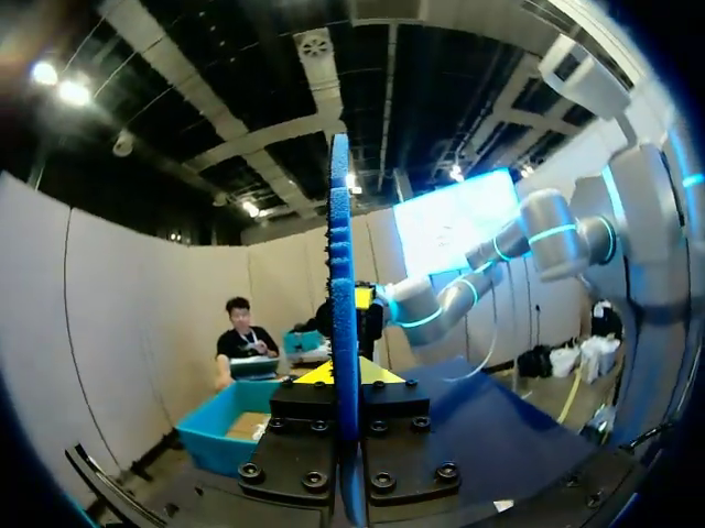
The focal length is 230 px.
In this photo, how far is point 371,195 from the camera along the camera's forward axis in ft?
19.74

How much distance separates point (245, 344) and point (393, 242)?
65.01 inches

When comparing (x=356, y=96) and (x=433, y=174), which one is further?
(x=433, y=174)

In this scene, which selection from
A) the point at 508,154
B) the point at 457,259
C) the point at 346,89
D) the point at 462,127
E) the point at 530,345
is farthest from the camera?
the point at 508,154

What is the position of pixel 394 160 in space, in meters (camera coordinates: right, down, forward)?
(1.060, -2.606, 5.024)

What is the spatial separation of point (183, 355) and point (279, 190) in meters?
4.45

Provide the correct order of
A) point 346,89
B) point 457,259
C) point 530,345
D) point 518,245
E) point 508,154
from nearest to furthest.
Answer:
1. point 518,245
2. point 457,259
3. point 530,345
4. point 346,89
5. point 508,154

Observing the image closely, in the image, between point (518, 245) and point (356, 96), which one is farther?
point (356, 96)

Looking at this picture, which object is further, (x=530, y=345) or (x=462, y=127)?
(x=462, y=127)

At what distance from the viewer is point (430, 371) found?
3.031 feet

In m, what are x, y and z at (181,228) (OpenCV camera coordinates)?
(-3.820, -0.943, 4.206)

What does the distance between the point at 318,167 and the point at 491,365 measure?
16.454 feet

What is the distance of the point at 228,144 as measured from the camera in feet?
11.61

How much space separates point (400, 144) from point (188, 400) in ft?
18.71

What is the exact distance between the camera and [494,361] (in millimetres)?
1947

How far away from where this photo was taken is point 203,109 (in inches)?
102.56

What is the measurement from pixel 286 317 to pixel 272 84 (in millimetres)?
3561

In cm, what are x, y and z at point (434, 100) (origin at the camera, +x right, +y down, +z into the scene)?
(161.4, -324.2, 337.5)

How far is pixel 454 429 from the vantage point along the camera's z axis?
47.3cm

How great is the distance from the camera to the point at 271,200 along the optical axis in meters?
5.65

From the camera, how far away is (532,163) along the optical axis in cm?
455.9

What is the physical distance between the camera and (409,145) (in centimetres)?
459.8

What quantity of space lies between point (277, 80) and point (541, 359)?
503.2cm
